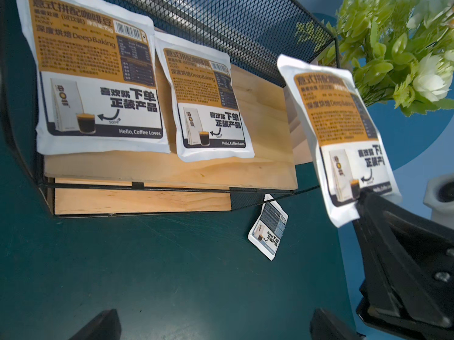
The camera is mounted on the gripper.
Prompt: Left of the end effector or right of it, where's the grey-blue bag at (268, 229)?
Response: Right!

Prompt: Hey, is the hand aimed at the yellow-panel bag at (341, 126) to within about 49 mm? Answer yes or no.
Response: no

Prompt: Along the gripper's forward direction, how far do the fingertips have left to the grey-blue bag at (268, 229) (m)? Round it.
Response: The grey-blue bag at (268, 229): 0.31 m.

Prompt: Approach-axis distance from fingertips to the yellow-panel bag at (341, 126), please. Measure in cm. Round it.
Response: 9 cm from the fingertips.

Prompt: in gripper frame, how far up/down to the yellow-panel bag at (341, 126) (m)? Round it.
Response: Go 0.06 m up.

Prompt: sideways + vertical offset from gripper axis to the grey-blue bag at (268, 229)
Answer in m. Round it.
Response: Go 0.12 m right and 0.19 m down.

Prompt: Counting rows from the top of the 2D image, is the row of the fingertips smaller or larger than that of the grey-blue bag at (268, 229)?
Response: The row number is larger for the fingertips.

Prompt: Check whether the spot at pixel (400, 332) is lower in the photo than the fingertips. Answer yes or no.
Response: Yes.

